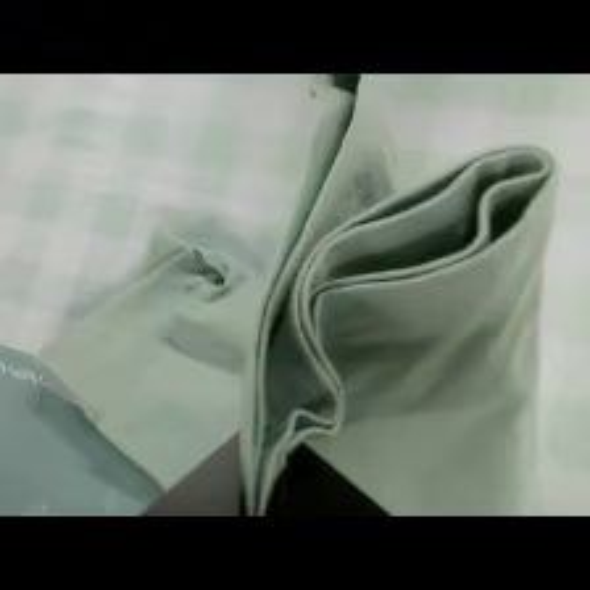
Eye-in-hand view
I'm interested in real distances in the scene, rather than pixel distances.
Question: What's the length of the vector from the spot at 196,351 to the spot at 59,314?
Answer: 14.3 cm

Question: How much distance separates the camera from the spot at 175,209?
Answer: Maybe 52.5 cm.

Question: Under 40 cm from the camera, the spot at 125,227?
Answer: no

